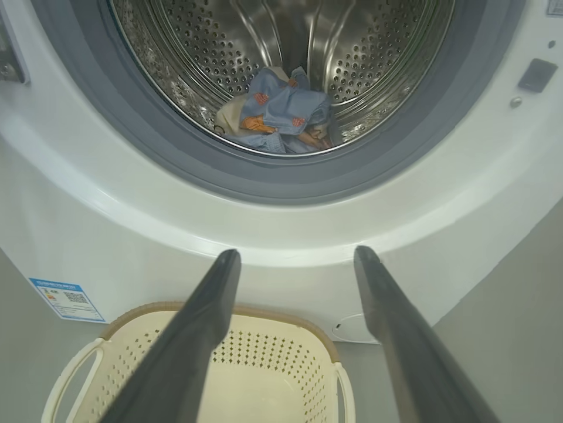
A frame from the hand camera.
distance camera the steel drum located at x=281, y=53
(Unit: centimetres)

Approximately 49.2 cm

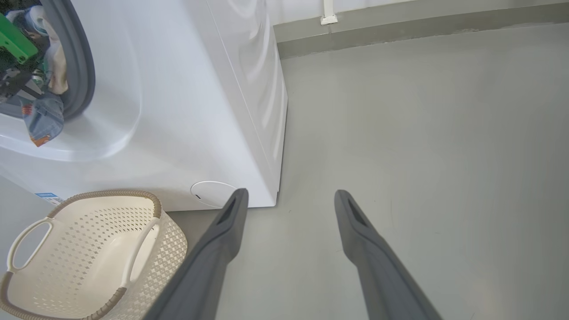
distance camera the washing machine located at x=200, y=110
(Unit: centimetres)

Approximately 27.0 cm

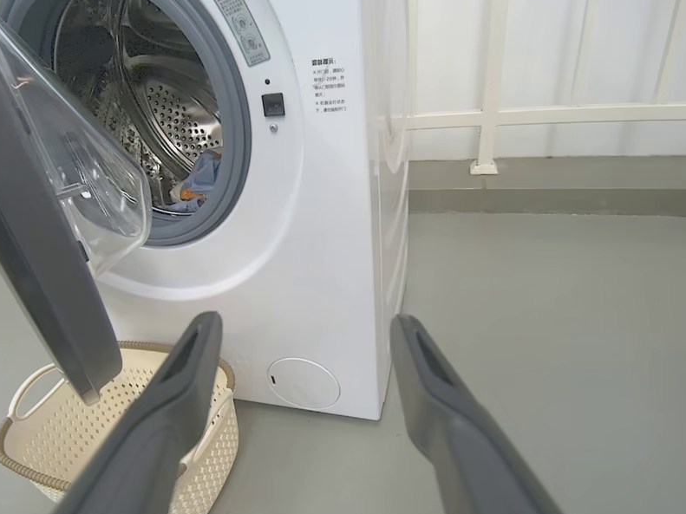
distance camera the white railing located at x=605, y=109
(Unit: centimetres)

Approximately 105.5 cm

